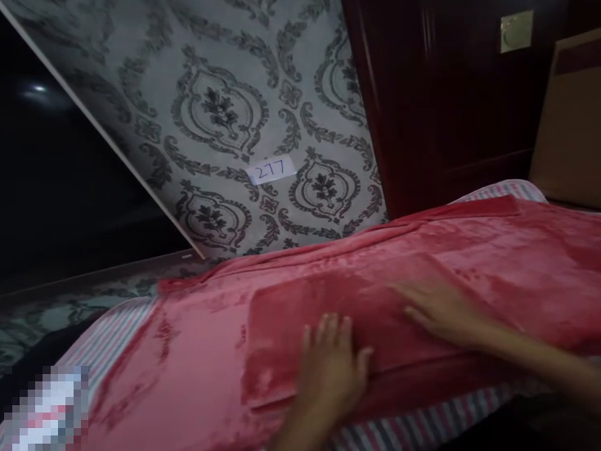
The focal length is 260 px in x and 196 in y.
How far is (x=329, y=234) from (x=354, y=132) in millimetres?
398

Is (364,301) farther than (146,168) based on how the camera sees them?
No

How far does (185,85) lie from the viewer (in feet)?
2.033

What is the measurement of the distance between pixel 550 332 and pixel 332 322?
0.338 metres

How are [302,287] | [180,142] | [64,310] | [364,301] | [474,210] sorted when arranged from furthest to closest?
1. [64,310]
2. [474,210]
3. [180,142]
4. [302,287]
5. [364,301]

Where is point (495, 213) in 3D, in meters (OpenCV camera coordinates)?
(0.575, -0.044, 0.752)

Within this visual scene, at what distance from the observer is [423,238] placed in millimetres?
727

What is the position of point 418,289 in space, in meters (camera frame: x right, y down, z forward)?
(0.167, 0.119, 0.357)

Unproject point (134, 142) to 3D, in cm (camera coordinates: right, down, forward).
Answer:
(-39.0, -25.6, 66.4)

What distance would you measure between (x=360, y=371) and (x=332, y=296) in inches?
8.16

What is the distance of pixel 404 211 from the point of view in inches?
34.28

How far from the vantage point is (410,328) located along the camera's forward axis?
374 mm

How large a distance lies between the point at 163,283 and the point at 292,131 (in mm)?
688

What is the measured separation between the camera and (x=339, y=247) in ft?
2.469

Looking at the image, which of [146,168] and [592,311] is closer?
[592,311]

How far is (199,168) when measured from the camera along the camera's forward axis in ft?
2.329

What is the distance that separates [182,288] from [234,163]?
20.28 inches

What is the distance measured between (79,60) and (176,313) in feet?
2.436

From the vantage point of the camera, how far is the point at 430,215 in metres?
0.829

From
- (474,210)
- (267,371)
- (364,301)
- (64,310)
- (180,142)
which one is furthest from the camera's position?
(64,310)

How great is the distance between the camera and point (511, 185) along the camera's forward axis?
2.834 ft

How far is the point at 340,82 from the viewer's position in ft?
2.202

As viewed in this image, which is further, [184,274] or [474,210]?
[184,274]
